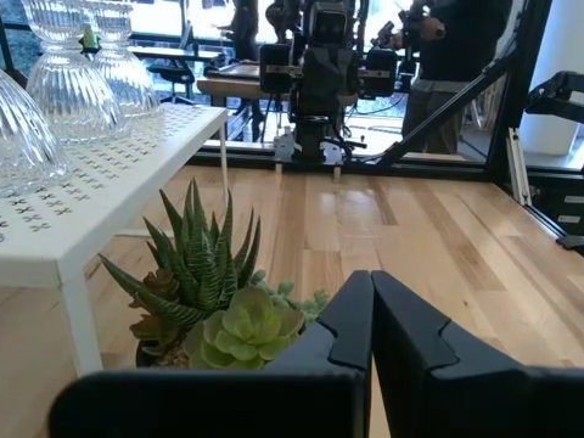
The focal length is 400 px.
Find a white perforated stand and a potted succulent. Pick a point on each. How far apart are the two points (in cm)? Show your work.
White perforated stand: at (23, 241), depth ≈ 16.0 cm
Potted succulent: at (205, 291), depth ≈ 24.1 cm
Difference across the image ≈ 5.9 cm
Depth difference = 24.1 − 16.0 = 8.1 cm
Distance = √(difference across the image² + depth difference²) = √(5.9² + 8.1²) = 10.0 cm
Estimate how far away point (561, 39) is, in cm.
356.4
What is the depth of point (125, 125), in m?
0.317
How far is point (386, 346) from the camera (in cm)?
8.2
